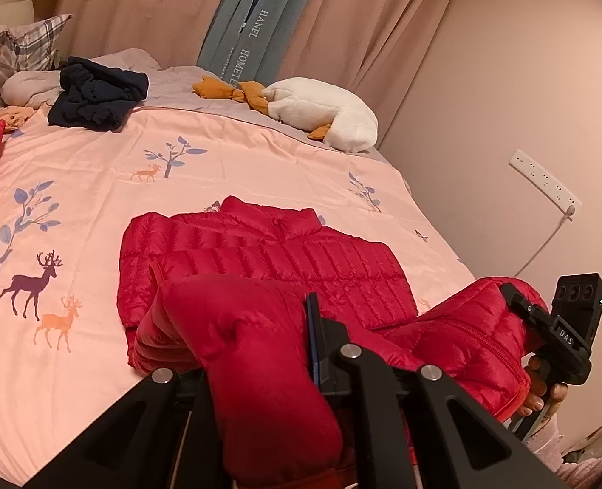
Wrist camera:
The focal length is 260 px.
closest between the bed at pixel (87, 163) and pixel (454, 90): the bed at pixel (87, 163)
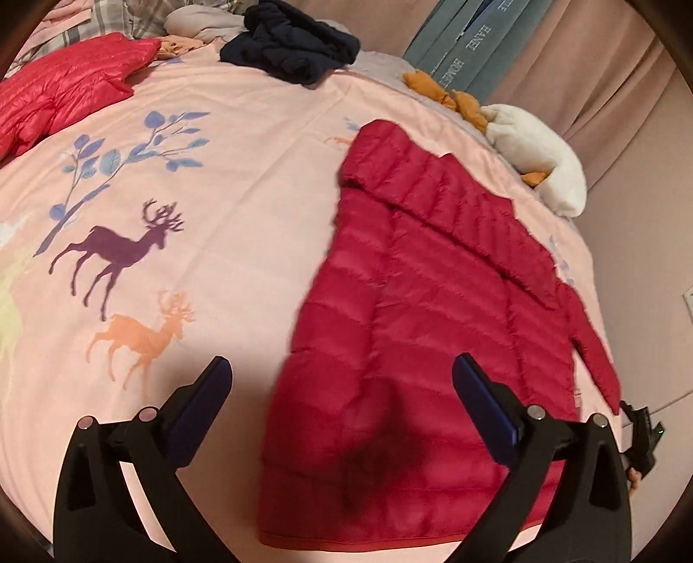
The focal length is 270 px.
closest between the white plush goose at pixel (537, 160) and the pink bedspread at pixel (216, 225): the pink bedspread
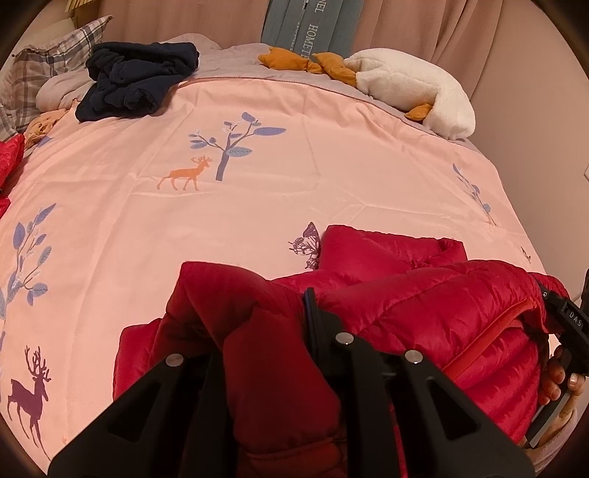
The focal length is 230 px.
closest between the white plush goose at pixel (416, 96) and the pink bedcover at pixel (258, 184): the pink bedcover
